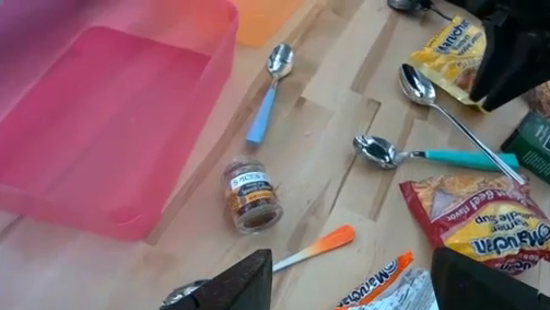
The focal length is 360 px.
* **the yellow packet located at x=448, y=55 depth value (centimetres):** 44
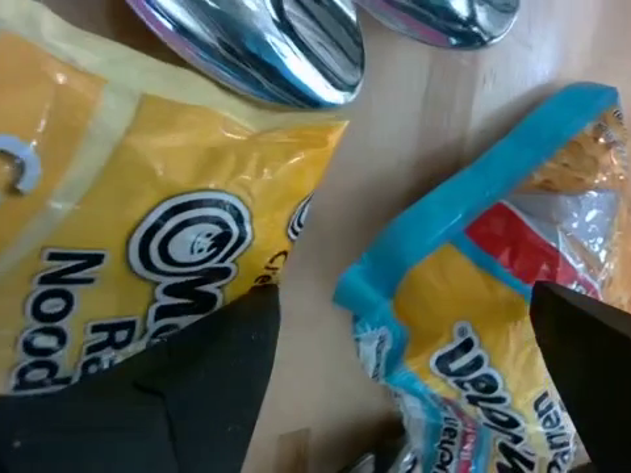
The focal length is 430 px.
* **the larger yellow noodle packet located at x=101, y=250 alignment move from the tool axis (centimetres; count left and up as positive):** 6, 3
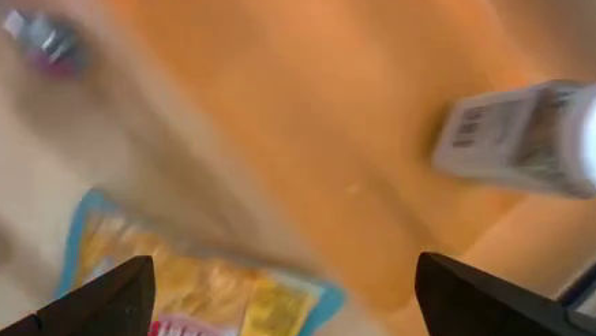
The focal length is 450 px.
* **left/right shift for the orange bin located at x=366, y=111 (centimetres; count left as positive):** -5
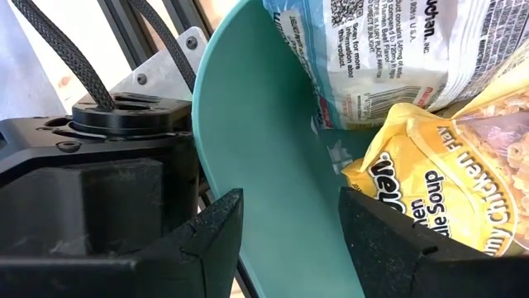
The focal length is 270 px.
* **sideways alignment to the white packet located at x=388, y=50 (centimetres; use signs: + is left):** -3
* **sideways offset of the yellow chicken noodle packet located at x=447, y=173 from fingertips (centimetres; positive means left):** -8
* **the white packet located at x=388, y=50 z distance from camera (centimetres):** 9
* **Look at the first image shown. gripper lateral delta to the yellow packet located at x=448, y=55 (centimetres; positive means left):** -15
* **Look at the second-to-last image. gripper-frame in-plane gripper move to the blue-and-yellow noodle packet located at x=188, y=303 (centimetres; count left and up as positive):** 4, -7
